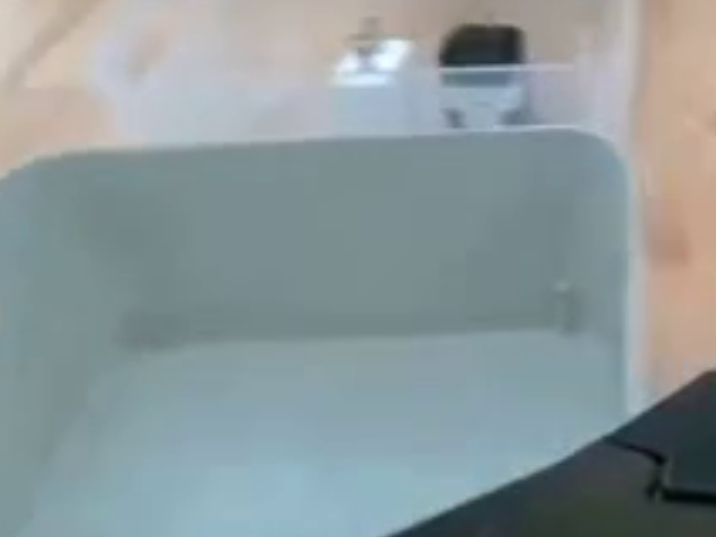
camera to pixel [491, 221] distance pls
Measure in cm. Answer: 36 cm.
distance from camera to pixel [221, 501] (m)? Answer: 0.37 m.
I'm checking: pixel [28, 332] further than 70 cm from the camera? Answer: No.
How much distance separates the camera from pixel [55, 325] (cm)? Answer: 40 cm.
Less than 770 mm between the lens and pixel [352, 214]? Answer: Yes.
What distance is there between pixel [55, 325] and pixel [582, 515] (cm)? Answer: 35 cm.
